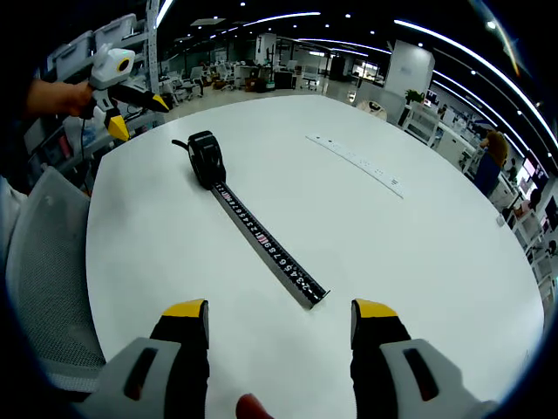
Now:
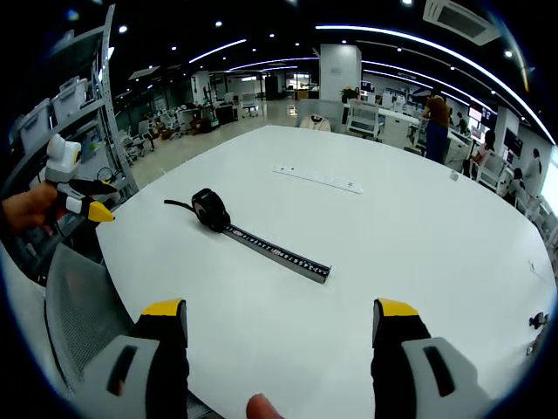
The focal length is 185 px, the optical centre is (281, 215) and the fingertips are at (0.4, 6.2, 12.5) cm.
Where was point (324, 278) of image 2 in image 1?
[313, 303]
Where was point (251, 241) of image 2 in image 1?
[237, 212]
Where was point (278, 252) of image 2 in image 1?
[264, 240]
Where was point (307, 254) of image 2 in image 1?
[304, 257]
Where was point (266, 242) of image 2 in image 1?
[255, 219]
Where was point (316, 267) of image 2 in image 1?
[308, 283]
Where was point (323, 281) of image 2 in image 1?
[309, 307]
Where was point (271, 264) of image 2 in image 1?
[250, 254]
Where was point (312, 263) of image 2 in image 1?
[304, 274]
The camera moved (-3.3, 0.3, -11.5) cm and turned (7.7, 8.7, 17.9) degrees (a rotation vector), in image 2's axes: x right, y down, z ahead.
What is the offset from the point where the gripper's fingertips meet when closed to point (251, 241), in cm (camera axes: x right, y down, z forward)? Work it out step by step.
Same point in image 1: (237, 212)
Lens distortion: small
With the camera's turn undone = (237, 212) rotated by (-7.7, -8.7, -17.9) degrees = (211, 256)
Shift in x = 211 - 251 = -40 px
Pixels from centre = 211 - 281 = -70 px
Depth = (focal length * move right - pixels from centre * move ahead) / shift = (185 * (-3.3) - (-70) * (-11.5)) / (-40) = (-610.5 - 805) / (-40) = -1415.5 / (-40) = 35.4 cm
Right of the camera = (x - centre x) * depth / focal length = (251 - 281) * 35.4 / 185 = -5.7 cm
Down from the camera = (y - centre y) * depth / focal length = (241 - 215) * 35.4 / 185 = 5.0 cm
Offset = (right, down, depth) - fingertips = (-5.7, 5.0, 35.4) - (0.4, 6.2, 12.5) = (-6.1, -1.2, 22.9) cm
Between the fingers? no
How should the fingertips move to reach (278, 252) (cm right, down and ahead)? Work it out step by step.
Same point in image 1: (264, 240)
Lens distortion: small
With the camera's turn undone = (264, 240) rotated by (-7.7, -8.7, -17.9) degrees = (248, 275)
Shift in x = 248 - 278 = -30 px
Pixels from centre = 248 - 281 = -33 px
Depth = (focal length * move right - pixels from centre * move ahead) / shift = (185 * (-3.3) - (-33) * (-11.5)) / (-30) = (-610.5 - 379.5) / (-30) = -990 / (-30) = 33.0 cm
Right of the camera = (x - centre x) * depth / focal length = (278 - 281) * 33.0 / 185 = -0.5 cm
Down from the camera = (y - centre y) * depth / focal length = (252 - 215) * 33.0 / 185 = 6.6 cm
Offset = (right, down, depth) - fingertips = (-0.5, 6.6, 33.0) - (0.4, 6.2, 12.5) = (-0.9, 0.4, 20.5) cm
Between the fingers? no
